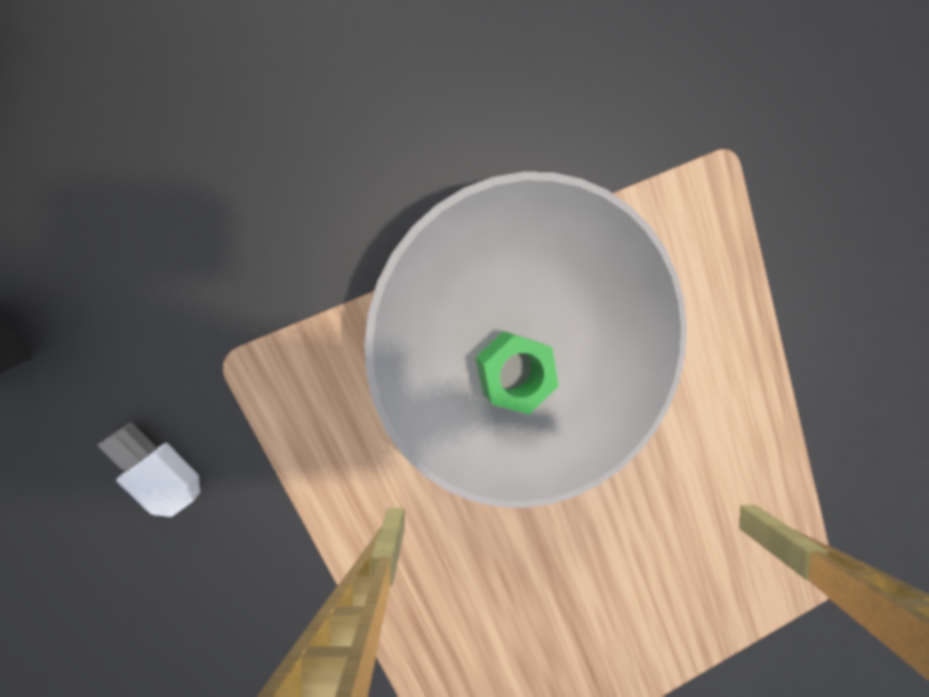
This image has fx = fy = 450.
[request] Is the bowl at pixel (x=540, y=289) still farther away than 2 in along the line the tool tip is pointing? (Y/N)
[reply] Y
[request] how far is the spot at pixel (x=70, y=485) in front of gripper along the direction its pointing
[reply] 2.2 in from the fingertips.
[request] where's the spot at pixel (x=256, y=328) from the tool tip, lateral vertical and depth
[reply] Estimate: 4.8 in left, 2.1 in up and 2.6 in forward.
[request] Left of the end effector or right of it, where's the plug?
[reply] Should be left.
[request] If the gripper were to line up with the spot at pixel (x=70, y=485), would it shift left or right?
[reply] I'm going with left.
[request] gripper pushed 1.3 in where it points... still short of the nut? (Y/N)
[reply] Y
